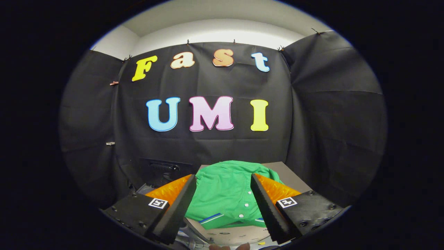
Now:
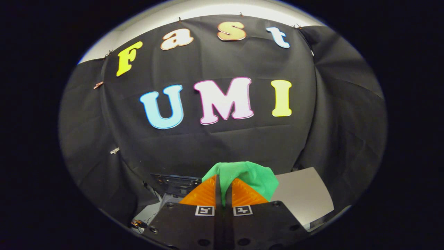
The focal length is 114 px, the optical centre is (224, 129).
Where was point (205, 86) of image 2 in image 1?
[197, 101]
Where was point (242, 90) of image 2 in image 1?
[225, 106]
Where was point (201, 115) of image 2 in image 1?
[191, 123]
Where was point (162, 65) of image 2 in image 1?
[169, 80]
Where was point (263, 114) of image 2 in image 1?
[242, 128]
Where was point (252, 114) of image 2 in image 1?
[232, 127]
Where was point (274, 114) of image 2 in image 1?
[252, 128]
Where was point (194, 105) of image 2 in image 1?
[186, 115]
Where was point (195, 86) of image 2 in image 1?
[190, 100]
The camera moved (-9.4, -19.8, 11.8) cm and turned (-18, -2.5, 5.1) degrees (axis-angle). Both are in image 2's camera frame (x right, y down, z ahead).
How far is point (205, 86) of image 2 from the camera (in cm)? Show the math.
Same point in image 1: (197, 101)
Lens distortion: too large to triangulate
Depth by eye ≈ 63.4 cm
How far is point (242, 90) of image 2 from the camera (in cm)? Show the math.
Same point in image 1: (225, 106)
Lens distortion: too large to triangulate
Depth by eye ≈ 65.5 cm
